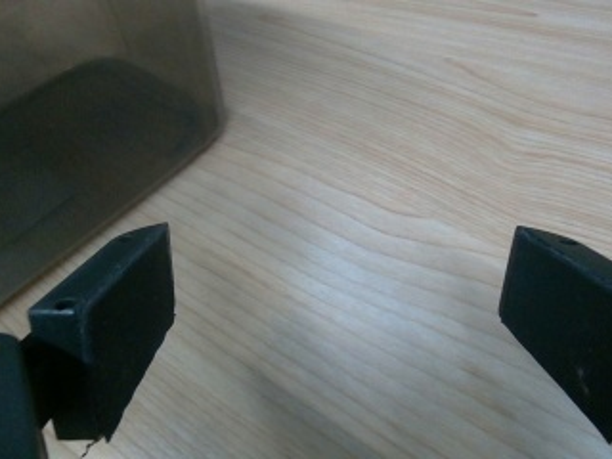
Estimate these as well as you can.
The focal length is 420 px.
the point at (x=477, y=305) range from camera - 12.7 cm.
more distant of the point at (x=427, y=312) / the point at (x=465, y=123) - The point at (x=465, y=123).
the point at (x=588, y=368) vs the point at (x=419, y=163) closest - The point at (x=588, y=368).
the point at (x=597, y=196) distance from viewpoint - 14.7 cm.
